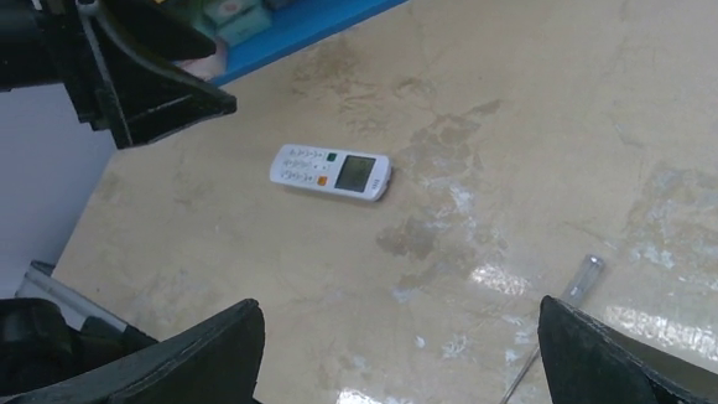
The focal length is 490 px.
Someone faces the lens and wants the white remote control @ 359,175. Starting from the thin screwdriver @ 593,264, which way should they reach, their right or left? -> right
If crop_x is updated from the thin screwdriver @ 593,264's center x to the white remote control @ 359,175's center x, does the crop move toward the right or left? -> left
